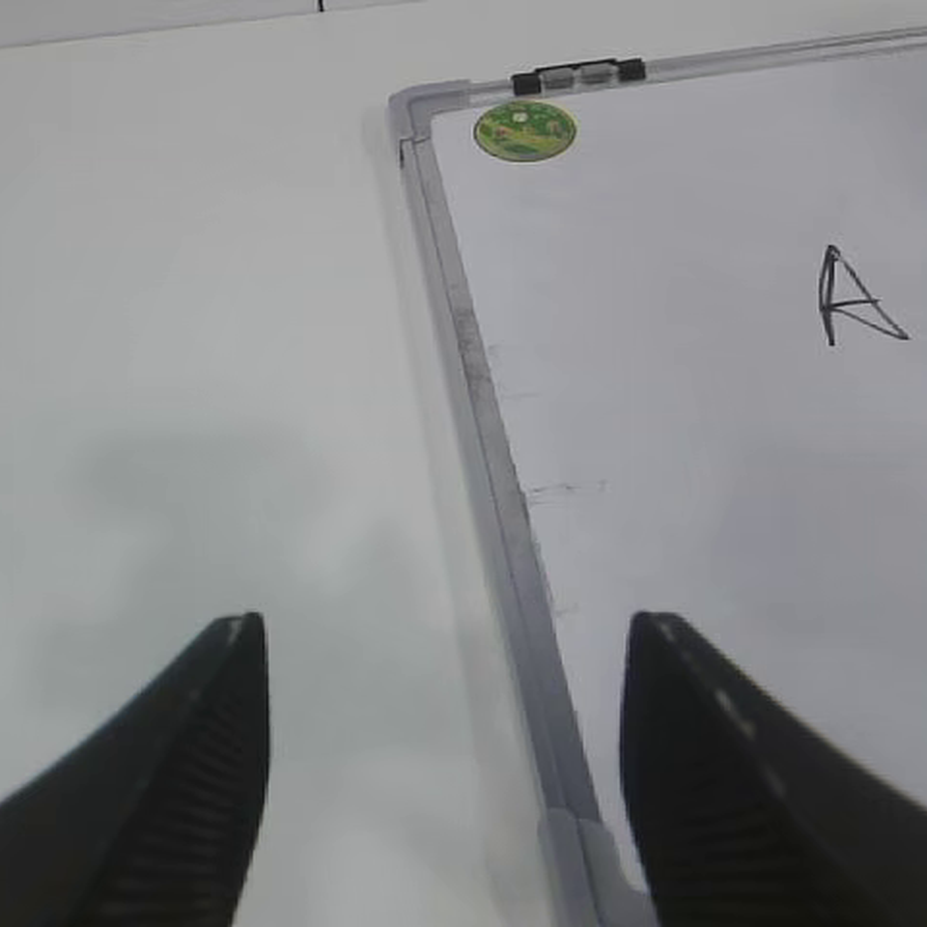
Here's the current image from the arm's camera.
By how much, and which way, is the round green sticker off to the side of the gripper?
A) 47 mm left B) 47 mm right
B
In its own camera frame, must the tool tip rise or drop to point straight at the round green sticker?
A) down B) up
B
Measured only along the gripper's pointing direction, how far away from the fingertips is the round green sticker?
A) 605 mm B) 430 mm
B
